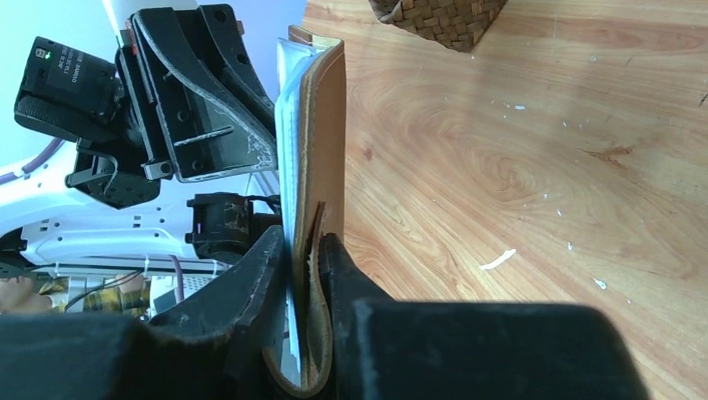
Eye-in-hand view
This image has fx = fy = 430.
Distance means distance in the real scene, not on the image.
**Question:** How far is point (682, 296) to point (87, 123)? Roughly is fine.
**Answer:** 363mm

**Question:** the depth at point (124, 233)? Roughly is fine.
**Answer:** 496mm

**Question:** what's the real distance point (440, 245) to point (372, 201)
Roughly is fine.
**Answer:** 118mm

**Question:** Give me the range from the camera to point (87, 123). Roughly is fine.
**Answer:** 288mm

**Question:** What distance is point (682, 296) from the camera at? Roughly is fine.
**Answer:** 211mm

